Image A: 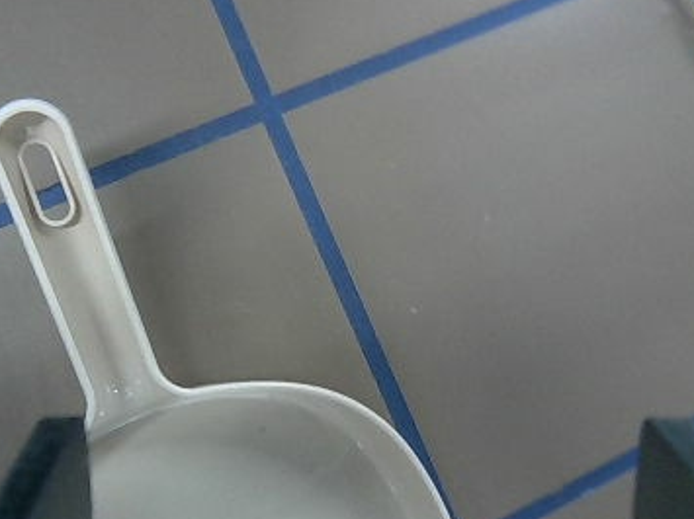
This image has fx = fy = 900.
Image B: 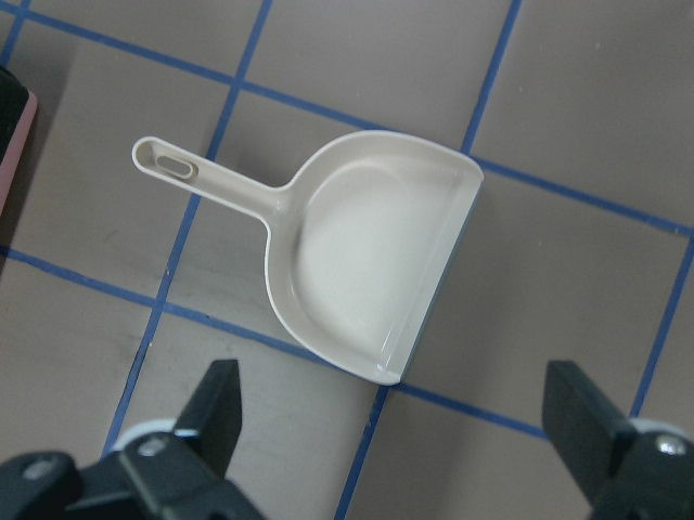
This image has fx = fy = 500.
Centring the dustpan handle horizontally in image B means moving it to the right.
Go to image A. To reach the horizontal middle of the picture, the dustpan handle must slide right.
